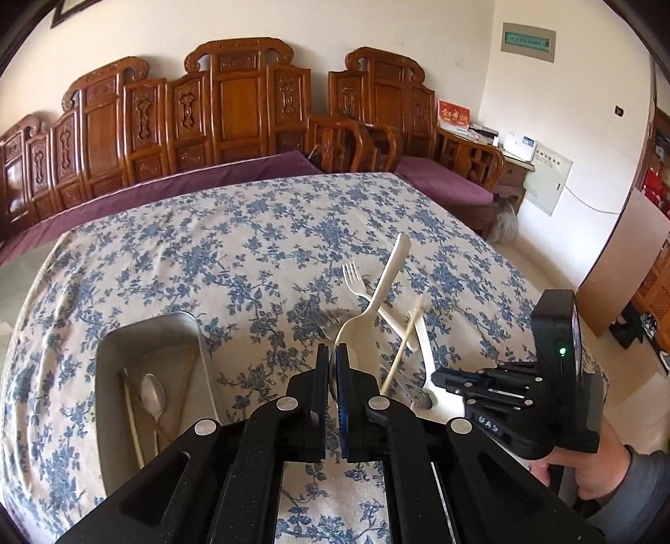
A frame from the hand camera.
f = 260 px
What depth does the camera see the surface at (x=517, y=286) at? It's roughly 40.6 centimeters from the lens.
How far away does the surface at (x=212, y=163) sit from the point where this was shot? It's 106.9 centimeters away.
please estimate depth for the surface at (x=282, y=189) 59.3 centimeters.
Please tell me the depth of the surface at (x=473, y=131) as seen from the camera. Roughly 145.4 centimeters from the viewpoint.
